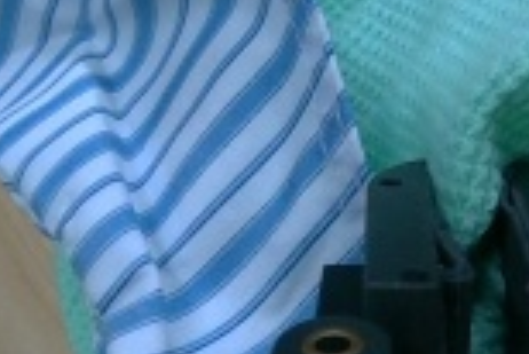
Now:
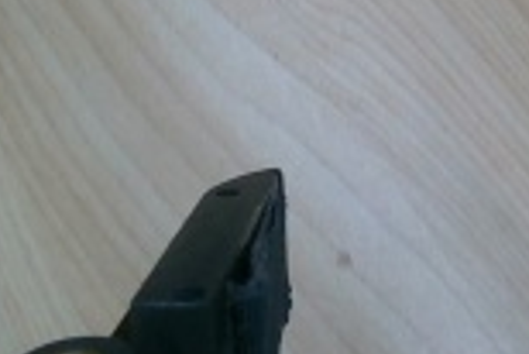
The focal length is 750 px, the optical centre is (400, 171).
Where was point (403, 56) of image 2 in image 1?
hidden
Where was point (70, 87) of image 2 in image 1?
hidden
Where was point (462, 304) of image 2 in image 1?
out of view
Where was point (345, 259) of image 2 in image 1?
hidden
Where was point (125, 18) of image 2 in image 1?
hidden
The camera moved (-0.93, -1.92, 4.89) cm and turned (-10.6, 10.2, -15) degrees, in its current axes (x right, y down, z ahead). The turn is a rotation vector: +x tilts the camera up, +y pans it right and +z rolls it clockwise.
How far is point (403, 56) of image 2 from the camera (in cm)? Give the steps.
In image 1: hidden, so can't triangulate
Estimated depth ≈ 22.7 cm
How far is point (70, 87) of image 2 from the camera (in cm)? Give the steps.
In image 1: hidden, so can't triangulate
Estimated depth ≈ 19.5 cm
